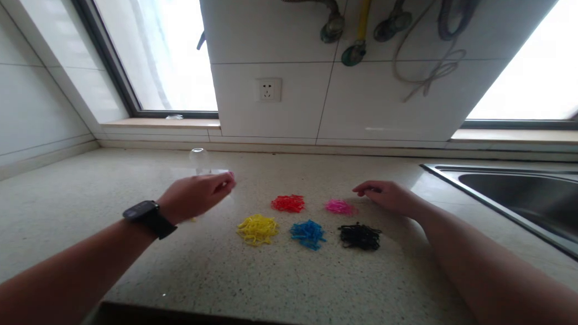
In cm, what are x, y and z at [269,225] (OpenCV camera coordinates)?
(-3.7, 15.6, 31.6)

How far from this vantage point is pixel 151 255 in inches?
9.55

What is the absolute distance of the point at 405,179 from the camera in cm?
55.3

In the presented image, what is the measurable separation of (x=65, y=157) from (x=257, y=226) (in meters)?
0.83

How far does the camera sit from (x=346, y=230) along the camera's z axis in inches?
13.01

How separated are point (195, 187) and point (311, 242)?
23.1 cm

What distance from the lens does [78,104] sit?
1.783 ft

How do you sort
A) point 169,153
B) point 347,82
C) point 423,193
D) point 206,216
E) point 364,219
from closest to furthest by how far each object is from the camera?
1. point 206,216
2. point 364,219
3. point 423,193
4. point 347,82
5. point 169,153

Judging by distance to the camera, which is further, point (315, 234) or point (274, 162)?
point (274, 162)

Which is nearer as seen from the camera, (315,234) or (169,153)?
(315,234)

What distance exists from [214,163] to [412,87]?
662 millimetres

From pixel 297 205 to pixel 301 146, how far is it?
0.36m

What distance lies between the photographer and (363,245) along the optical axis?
305 mm

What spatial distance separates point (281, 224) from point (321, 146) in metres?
0.45

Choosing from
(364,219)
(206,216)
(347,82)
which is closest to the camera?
(206,216)

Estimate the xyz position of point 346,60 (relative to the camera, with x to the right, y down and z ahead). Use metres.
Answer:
(0.151, -0.369, 0.509)

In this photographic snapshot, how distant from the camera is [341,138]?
0.67 m

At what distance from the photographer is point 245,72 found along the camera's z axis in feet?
1.70

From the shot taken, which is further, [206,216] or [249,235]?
[206,216]

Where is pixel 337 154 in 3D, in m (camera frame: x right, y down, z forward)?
(0.181, -0.041, 0.698)

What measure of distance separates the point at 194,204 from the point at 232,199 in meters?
0.15

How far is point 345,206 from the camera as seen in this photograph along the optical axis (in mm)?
390

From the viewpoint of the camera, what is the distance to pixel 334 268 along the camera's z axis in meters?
0.26
